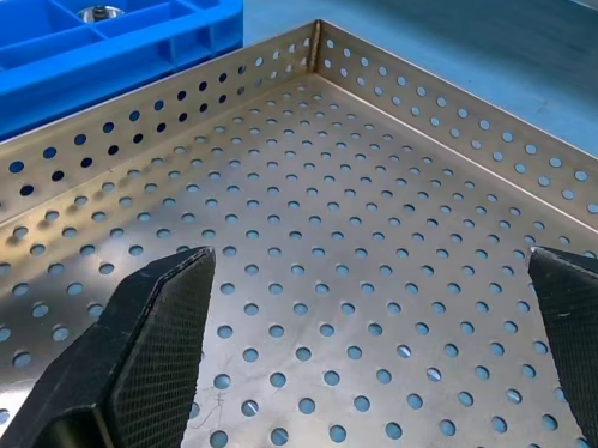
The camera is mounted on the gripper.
Quick one: point (x=54, y=253) or point (x=233, y=182), which is farther out from the camera? point (x=233, y=182)
Quick one: point (x=182, y=76) or point (x=66, y=248), which is farther out from the camera? point (x=182, y=76)
Quick one: point (x=119, y=363) or point (x=302, y=218), which is farther out from the camera? point (x=302, y=218)
Say the depth of point (x=211, y=192). In mm, please. 244mm
